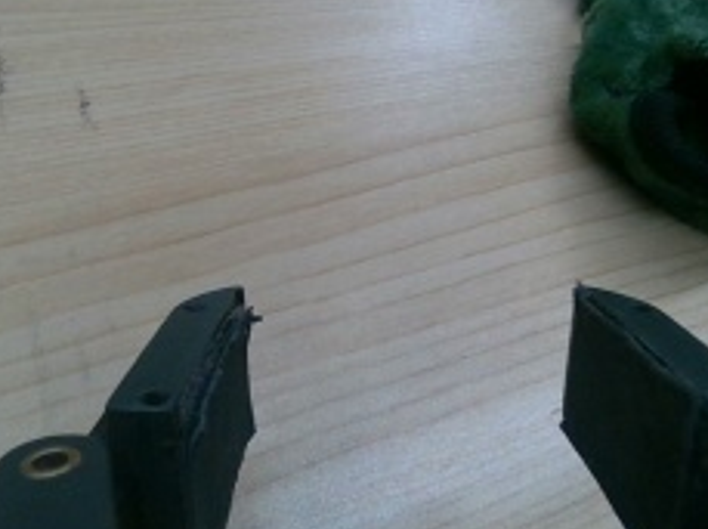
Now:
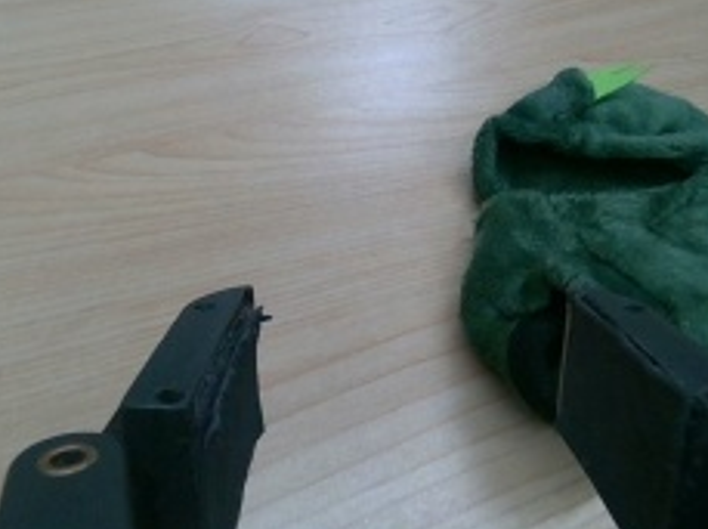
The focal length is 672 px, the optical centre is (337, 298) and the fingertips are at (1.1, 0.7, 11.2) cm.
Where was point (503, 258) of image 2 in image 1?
[619, 46]
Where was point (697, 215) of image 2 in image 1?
out of view
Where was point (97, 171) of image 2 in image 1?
out of view
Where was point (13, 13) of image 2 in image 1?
out of view
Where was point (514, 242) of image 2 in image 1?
[630, 34]
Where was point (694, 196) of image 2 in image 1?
out of view
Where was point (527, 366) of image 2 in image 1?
[648, 135]
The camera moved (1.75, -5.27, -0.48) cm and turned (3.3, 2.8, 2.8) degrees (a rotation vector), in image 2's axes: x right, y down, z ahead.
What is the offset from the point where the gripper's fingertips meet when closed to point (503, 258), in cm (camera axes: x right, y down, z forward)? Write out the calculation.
Match in image 1: (619, 46)
Lens distortion: small
With the camera's turn undone = (619, 46) rotated by (-3.3, -2.8, -2.8) degrees = (565, 81)
Shift in y = 81 - 258 = -177 px
Pixels from centre = 81 - 298 = -217 px
Depth = (focal length * move down - pixels from centre * move ahead) / shift = (672 * (-5.27) - (-217) * (-0.48)) / (-177) = (-3541.44 - 104.16) / (-177) = -3645.6 / (-177) = 20.6 cm
Right of the camera = (x - centre x) * depth / focal length = (503 - 337) * 20.6 / 672 = 5.1 cm
Down from the camera = (y - centre y) * depth / focal length = (258 - 298) * 20.6 / 672 = -1.2 cm
Offset = (right, down, depth) - fingertips = (5.1, -1.2, 20.6) - (1.1, 0.7, 11.2) = (4.0, -1.9, 9.4) cm
Would the fingertips close on that exact spot? no
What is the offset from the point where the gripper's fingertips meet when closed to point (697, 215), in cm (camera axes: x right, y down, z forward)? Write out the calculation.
Match in image 1: out of view, so can't triangulate
Depth by eye ~ 22.1 cm
Right of the camera = (x - centre x) * depth / focal length = (697 - 337) * 22.1 / 672 = 11.8 cm
Down from the camera = (y - centre y) * depth / focal length = (215 - 298) * 22.1 / 672 = -2.7 cm
Offset = (right, down, depth) - fingertips = (11.8, -2.7, 22.1) - (1.1, 0.7, 11.2) = (10.7, -3.4, 10.9) cm
Would the fingertips close on that exact spot? no
